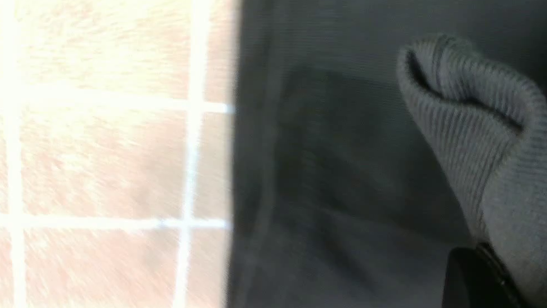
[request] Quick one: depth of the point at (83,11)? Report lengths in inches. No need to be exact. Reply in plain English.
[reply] The camera is separated from the point at (83,11) by 6 inches.
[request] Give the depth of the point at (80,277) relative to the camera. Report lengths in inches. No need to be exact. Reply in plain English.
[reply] In camera coordinates, the point at (80,277) has a depth of 7 inches.
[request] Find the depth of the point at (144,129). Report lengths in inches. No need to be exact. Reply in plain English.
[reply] Looking through the camera, the point at (144,129) is about 6 inches away.
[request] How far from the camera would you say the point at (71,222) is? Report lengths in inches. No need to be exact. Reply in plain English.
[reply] Looking through the camera, the point at (71,222) is about 6 inches away.
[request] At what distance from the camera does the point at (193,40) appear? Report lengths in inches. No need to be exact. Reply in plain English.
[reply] Seen from the camera, the point at (193,40) lies at a depth of 6 inches.
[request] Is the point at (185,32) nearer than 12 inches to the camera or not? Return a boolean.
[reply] true
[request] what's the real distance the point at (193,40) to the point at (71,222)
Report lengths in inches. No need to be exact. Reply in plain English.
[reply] The distance of the point at (193,40) from the point at (71,222) is about 3 inches.
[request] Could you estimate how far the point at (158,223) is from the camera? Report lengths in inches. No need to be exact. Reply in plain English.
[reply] From the look of it, the point at (158,223) is 7 inches from the camera.
